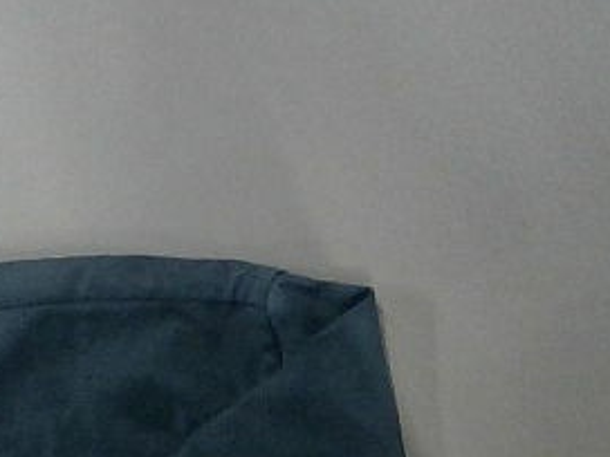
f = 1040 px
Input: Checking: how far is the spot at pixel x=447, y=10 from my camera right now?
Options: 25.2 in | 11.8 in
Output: 11.8 in
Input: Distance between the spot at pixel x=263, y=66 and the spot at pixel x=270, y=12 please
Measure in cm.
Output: 1.7 cm
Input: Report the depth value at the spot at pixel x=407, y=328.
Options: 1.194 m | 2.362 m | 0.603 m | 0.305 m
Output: 0.305 m
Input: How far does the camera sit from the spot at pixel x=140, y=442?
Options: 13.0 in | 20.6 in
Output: 13.0 in
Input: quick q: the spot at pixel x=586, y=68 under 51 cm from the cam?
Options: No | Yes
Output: Yes
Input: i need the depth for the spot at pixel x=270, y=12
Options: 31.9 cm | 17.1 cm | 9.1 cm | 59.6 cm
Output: 31.9 cm
